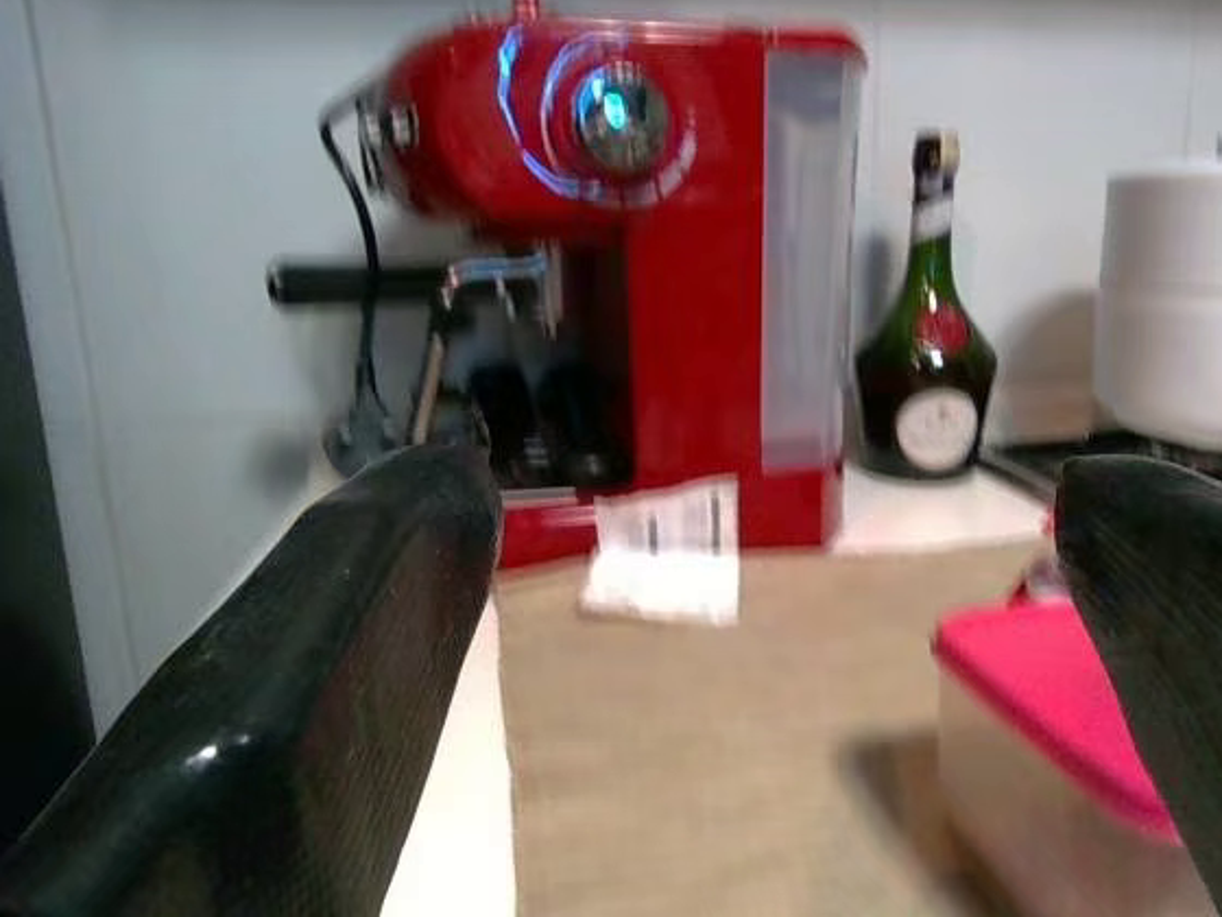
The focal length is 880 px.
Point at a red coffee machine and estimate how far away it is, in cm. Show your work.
Position in the image: (647, 175)
Opposite edges: (586, 551), (614, 21)
Apparent size = sqrt((614 - 586)**2 + (551 - 21)**2) = 531 px
True size ~ 25.8 cm
Depth = focal length * true size / apparent size = 880 * 25.8 / 531 = 42.8 cm
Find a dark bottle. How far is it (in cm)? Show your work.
Position in the image: (924, 372)
Opposite edges: (926, 134), (926, 477)
Apparent size = 477 - 134 = 343 px
True size ~ 23.6 cm
Depth = focal length * true size / apparent size = 880 * 23.6 / 343 = 60.5 cm
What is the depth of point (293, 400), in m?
0.619
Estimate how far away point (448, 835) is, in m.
0.259
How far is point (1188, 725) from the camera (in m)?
0.075
